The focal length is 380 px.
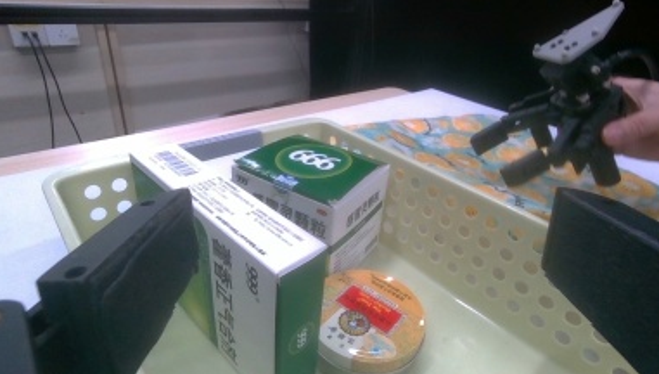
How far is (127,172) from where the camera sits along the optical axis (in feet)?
0.788

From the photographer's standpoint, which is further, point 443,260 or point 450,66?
point 450,66

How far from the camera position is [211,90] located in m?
1.635

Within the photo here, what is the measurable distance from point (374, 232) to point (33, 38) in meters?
1.406

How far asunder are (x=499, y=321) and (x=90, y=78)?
59.64 inches

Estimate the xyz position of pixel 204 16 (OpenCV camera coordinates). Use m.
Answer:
(-0.371, -0.509, 1.106)

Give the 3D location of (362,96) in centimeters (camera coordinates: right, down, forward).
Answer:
(6.6, -18.1, 74.5)

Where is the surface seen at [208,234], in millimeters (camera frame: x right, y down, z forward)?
(-57, 22, 178)

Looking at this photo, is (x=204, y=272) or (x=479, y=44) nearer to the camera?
(x=204, y=272)

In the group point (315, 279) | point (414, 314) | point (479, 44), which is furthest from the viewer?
point (479, 44)

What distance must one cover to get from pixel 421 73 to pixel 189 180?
1162 millimetres

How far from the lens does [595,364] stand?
20.8 cm

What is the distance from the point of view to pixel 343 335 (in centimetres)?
20.6

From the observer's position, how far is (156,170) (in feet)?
0.683

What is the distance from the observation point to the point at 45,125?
1.292 m

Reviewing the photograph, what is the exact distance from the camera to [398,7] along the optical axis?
4.154 feet

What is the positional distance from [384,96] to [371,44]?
0.776 metres

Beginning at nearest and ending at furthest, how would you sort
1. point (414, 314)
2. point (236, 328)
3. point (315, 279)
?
point (315, 279) → point (236, 328) → point (414, 314)

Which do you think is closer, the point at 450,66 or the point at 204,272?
the point at 204,272

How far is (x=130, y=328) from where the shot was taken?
68 millimetres

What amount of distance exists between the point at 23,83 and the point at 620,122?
1.555 metres

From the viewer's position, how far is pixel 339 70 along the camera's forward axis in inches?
61.74

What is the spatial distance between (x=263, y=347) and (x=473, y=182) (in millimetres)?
325
